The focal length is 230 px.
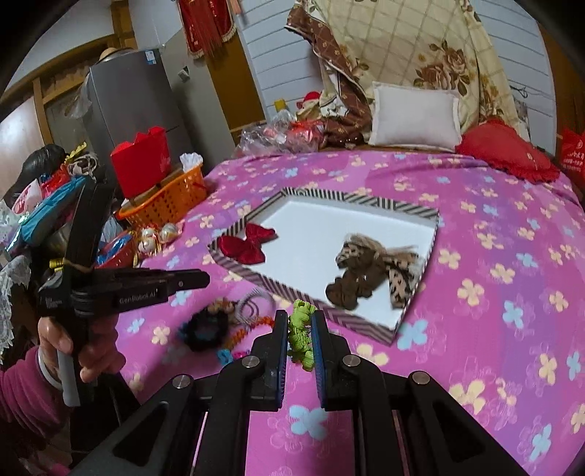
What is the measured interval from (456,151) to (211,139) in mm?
1636

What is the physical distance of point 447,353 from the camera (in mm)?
178

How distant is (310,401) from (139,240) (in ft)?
1.854

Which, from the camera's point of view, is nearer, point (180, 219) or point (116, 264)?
point (116, 264)

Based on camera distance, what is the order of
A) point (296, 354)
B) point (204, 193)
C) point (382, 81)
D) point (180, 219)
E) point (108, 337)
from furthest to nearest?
point (382, 81) > point (204, 193) > point (180, 219) > point (108, 337) > point (296, 354)

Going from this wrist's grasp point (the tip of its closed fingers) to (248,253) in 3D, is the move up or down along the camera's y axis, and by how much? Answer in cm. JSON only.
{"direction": "up", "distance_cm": 4.8}

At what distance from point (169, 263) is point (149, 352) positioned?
0.231m

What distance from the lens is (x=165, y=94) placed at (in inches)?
41.77

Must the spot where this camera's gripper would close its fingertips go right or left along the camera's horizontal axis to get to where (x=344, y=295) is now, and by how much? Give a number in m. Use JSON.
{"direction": "right", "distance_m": 0.056}

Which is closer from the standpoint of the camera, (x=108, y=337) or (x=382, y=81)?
(x=108, y=337)

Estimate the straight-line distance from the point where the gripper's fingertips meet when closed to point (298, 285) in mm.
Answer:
177

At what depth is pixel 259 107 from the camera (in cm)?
118.8

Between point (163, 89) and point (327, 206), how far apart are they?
1.570m

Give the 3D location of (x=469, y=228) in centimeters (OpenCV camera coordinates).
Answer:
(30.0, -5.5, 29.8)

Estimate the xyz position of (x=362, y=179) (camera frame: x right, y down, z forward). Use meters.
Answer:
(0.159, -0.189, 0.490)

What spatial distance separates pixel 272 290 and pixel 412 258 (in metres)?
0.180

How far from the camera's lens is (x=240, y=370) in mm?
71

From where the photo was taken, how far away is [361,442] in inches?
1.63

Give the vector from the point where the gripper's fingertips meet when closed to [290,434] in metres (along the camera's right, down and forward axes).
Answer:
(-0.005, 0.126, 0.035)

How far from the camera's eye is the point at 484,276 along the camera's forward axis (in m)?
0.225

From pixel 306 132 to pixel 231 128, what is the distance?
77.3 cm

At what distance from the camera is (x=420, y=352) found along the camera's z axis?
0.191 metres

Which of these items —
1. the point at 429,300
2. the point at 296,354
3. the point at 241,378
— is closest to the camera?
the point at 241,378

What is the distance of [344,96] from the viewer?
80.5 centimetres

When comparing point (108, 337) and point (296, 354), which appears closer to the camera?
point (296, 354)

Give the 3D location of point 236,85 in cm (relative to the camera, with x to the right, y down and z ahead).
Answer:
(-38.3, -114.5, 111.9)

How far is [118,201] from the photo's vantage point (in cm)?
113.4
